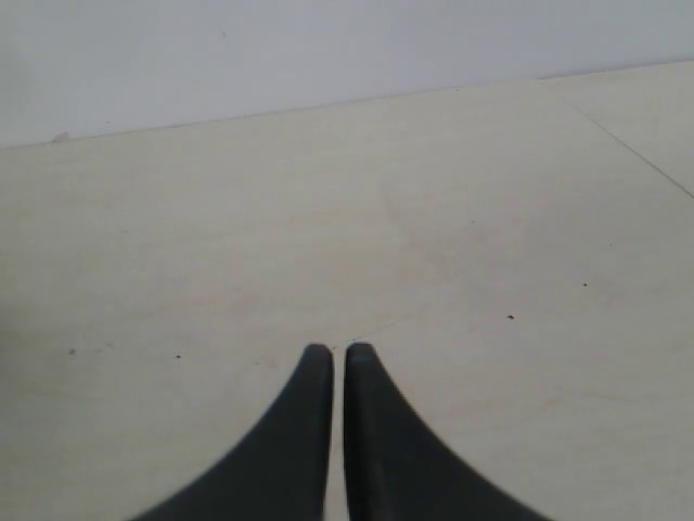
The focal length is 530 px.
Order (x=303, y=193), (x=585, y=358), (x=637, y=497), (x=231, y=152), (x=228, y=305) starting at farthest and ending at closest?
1. (x=231, y=152)
2. (x=303, y=193)
3. (x=228, y=305)
4. (x=585, y=358)
5. (x=637, y=497)

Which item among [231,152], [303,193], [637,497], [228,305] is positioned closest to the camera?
[637,497]

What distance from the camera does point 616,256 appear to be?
398mm

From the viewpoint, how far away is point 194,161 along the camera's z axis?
57.4cm

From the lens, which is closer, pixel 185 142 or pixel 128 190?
pixel 128 190

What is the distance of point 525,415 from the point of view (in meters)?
0.29

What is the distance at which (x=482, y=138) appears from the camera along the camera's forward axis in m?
0.57

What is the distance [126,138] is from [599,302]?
1.746ft

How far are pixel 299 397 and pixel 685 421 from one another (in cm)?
28.0

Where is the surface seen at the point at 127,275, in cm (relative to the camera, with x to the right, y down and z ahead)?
(-17.1, 2.9, 42.1)

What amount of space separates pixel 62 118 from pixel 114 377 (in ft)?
1.36

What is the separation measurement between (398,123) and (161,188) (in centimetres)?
27.2

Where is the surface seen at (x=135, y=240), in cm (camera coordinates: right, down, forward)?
(-18.0, 0.2, 46.0)

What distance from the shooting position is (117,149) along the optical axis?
2.002ft

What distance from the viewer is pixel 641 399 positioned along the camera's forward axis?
0.30 meters

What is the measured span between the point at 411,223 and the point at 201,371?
21.0cm

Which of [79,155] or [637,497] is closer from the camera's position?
[637,497]

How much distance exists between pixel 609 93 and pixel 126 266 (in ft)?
1.87

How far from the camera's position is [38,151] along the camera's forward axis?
0.62 m

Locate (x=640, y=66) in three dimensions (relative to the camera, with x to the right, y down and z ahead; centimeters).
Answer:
(38.6, -22.4, 70.6)

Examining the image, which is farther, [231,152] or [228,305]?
[231,152]

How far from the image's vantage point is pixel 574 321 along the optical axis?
1.140 ft

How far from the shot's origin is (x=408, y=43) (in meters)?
0.65
